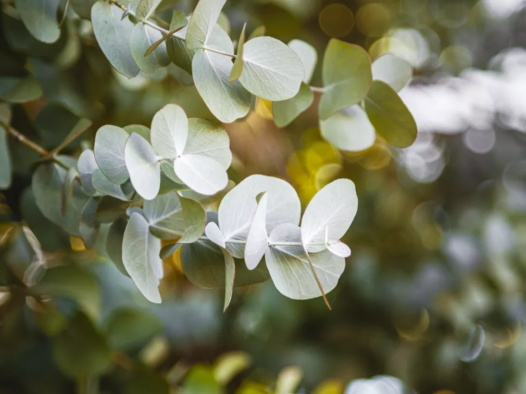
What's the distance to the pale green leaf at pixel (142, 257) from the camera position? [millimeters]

Its depth is about 281 millimeters.

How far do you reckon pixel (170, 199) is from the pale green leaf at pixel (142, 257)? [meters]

Looks like 0.033 meters.

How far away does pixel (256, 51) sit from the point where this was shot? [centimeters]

Approximately 26.9 centimeters.

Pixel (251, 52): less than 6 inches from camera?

No.

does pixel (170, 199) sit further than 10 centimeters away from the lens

Yes.

